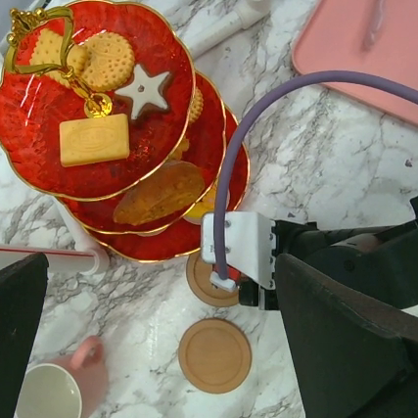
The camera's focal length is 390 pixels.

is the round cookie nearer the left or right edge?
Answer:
left
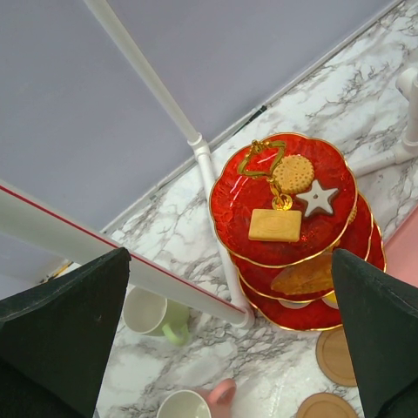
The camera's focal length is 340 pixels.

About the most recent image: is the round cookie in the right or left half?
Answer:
right
